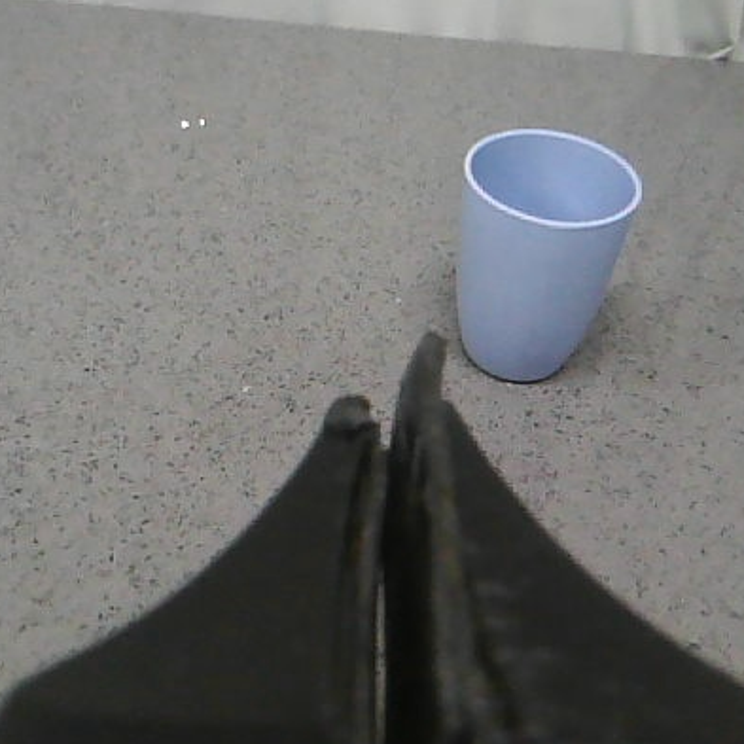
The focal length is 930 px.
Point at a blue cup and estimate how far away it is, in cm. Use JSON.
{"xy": [549, 195], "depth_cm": 45.6}
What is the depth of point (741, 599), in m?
0.367
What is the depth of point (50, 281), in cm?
48.2
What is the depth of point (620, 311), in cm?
50.4
